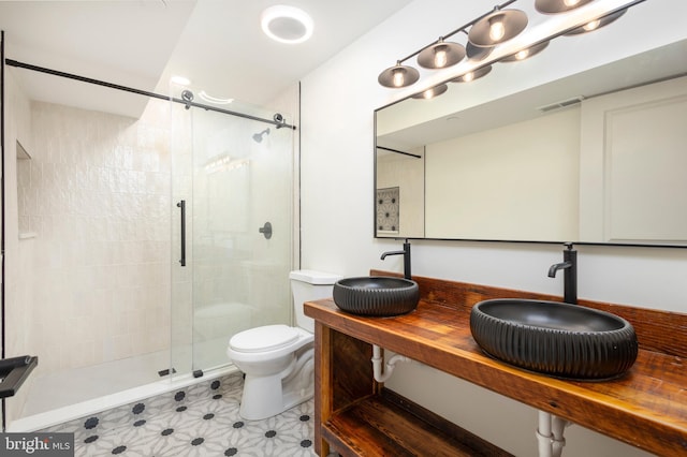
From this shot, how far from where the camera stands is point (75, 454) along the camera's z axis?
5.00 ft

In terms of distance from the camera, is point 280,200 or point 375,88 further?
point 280,200

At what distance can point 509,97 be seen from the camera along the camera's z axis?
4.26 feet

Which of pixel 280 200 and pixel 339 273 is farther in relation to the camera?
pixel 280 200

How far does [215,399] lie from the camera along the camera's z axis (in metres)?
2.00

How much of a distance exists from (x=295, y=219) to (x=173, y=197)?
92cm

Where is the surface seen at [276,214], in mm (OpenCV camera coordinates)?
(-554, -120, 2545)

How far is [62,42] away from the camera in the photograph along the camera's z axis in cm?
164

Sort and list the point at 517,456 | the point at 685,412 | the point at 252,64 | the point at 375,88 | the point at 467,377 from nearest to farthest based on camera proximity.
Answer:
the point at 685,412
the point at 467,377
the point at 517,456
the point at 375,88
the point at 252,64

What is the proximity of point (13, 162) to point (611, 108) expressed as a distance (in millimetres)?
2880

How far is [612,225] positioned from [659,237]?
0.12 metres

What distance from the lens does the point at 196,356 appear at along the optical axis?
2.21 metres

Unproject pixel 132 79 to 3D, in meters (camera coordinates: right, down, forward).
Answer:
(-1.41, -0.99, 2.05)

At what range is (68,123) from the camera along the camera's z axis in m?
2.42

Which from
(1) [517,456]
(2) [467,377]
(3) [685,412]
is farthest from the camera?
(1) [517,456]

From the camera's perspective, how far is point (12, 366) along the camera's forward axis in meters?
0.86

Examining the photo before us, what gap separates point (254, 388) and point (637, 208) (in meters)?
1.97

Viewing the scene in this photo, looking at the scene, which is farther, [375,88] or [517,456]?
[375,88]

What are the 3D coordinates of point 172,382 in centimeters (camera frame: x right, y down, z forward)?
(-116, 104, 208)

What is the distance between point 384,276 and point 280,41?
164cm

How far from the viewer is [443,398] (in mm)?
1479

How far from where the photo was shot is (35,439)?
1.45 m

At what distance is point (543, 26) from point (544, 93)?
0.25 meters
